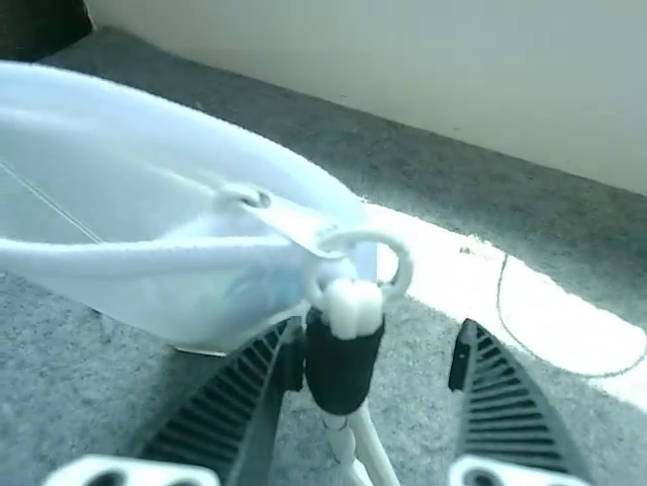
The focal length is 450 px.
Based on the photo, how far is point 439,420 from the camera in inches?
10.09

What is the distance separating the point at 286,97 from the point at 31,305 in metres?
0.322

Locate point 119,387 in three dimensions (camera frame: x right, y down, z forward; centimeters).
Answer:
(-12.9, 8.6, 27.4)

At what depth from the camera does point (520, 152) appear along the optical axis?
423mm

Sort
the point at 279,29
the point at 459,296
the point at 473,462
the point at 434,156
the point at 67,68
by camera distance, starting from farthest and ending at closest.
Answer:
the point at 67,68
the point at 279,29
the point at 434,156
the point at 459,296
the point at 473,462

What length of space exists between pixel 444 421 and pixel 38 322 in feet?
0.883

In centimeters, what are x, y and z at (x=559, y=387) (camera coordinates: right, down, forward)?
(13.2, 8.5, 26.9)

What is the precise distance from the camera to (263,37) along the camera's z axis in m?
0.504

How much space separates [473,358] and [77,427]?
24.4 cm

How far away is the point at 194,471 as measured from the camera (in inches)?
2.84

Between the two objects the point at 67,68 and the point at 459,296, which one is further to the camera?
the point at 67,68

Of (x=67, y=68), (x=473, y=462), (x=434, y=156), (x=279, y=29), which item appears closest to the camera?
(x=473, y=462)

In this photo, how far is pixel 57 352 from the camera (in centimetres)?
29.1

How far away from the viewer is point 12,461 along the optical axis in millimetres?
244

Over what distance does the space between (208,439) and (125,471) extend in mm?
16

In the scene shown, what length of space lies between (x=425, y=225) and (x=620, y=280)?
0.142 m

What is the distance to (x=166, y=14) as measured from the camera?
0.563 meters

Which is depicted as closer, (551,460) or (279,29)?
(551,460)

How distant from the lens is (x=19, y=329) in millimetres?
304

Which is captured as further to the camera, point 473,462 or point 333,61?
point 333,61

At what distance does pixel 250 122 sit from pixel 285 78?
0.276 feet

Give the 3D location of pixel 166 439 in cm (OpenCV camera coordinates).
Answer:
(-2.9, 3.4, 7.9)

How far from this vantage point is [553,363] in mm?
279
